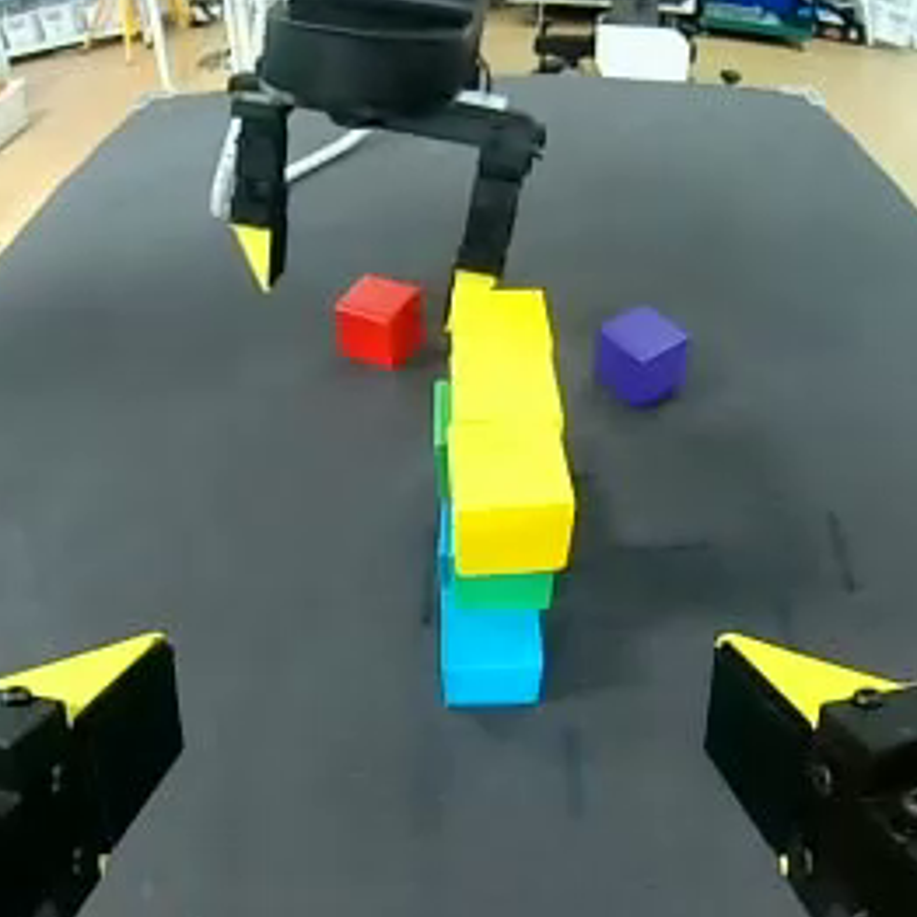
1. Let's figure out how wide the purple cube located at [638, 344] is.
roughly 0.040 m
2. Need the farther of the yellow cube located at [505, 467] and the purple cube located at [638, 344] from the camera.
the purple cube
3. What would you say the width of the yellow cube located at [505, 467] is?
roughly 0.029 m
